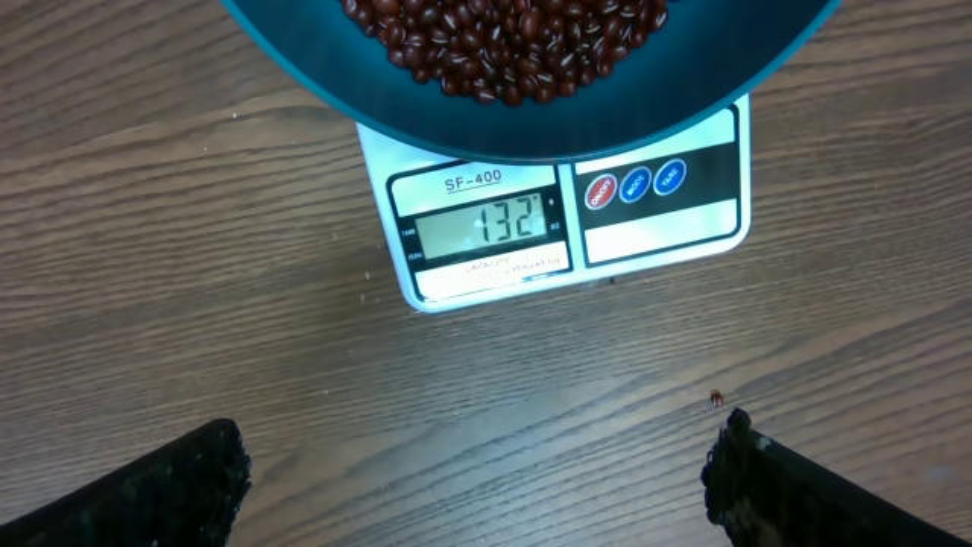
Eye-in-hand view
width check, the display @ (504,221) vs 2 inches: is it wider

no

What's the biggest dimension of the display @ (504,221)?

approx. 2.0 inches

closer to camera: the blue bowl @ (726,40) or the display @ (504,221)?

the blue bowl

